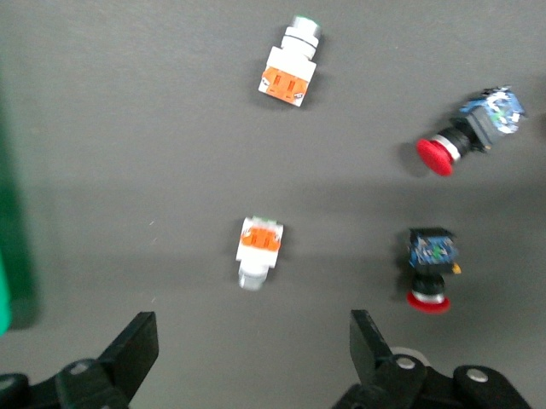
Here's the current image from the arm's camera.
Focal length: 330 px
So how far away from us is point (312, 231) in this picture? 322 millimetres
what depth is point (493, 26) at 266 millimetres
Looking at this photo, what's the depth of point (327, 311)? 347 millimetres
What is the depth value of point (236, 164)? 305 millimetres
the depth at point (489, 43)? 270 millimetres
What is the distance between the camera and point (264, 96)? 287 millimetres
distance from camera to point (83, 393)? 92 millimetres
